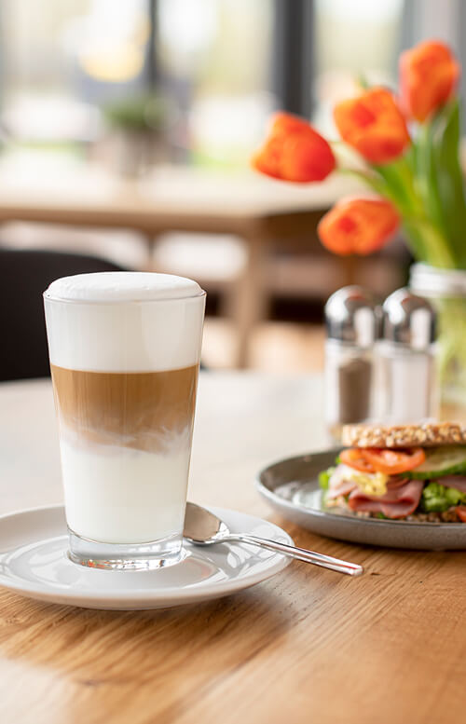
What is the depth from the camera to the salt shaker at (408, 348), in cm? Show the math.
Opposite edges: (405, 287), (397, 424)
Physical size across the line of sight: about 10.2 cm
Size in the image = sqrt((405 - 397)^2 + (424 - 287)^2) = 137 px
Focal length: about 1730 px
Depth = focal length * physical size / size in the image = 1730 * 10.2 / 137 = 128.8 cm
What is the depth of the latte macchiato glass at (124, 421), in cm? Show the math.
Opposite edges: (124, 271), (124, 568)
Physical size across the line of sight: about 14.9 cm
Size in the image = 568 - 271 = 297 px
Depth = focal length * physical size / size in the image = 1730 * 14.9 / 297 = 86.8 cm
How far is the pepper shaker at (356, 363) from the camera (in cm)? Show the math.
Opposite edges: (339, 289), (337, 440)
Physical size across the line of sight: about 11.4 cm
Size in the image = sqrt((339 - 337)^2 + (440 - 289)^2) = 151 px
Depth = focal length * physical size / size in the image = 1730 * 11.4 / 151 = 130.6 cm
